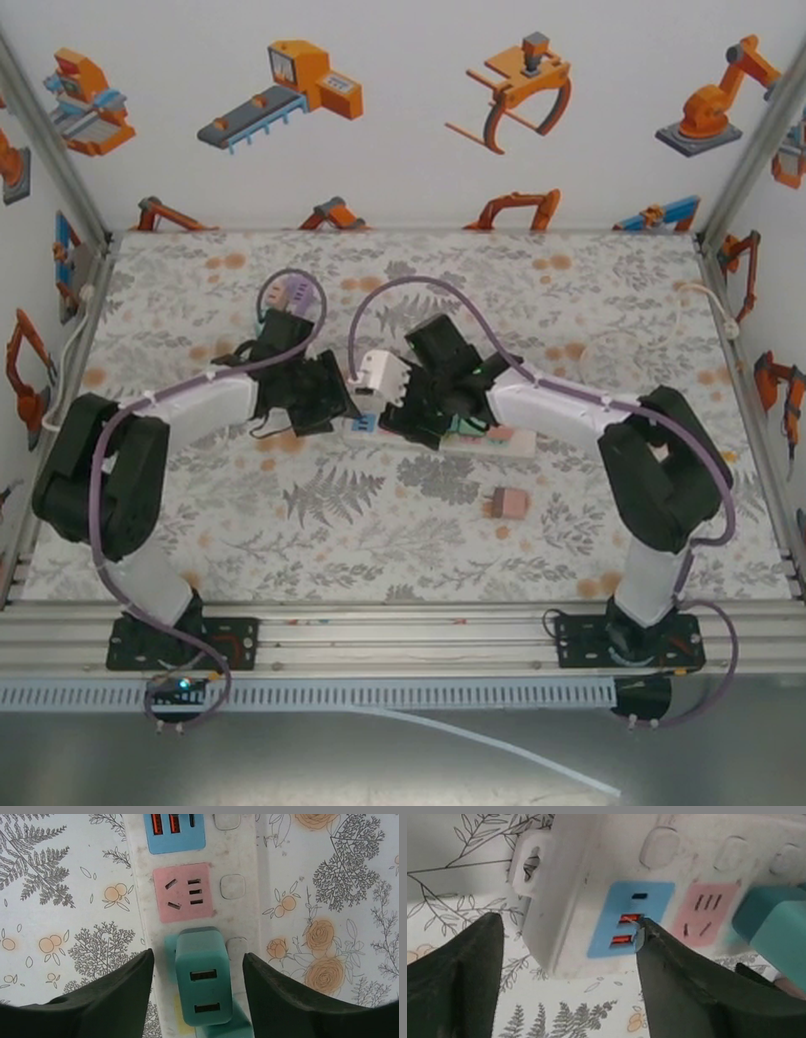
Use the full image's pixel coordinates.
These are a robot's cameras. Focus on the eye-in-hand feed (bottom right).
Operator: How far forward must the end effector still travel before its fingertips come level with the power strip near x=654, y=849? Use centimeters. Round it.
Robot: 2 cm ahead.
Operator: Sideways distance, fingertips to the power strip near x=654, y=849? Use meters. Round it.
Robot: Best guess: 0.03 m to the right.
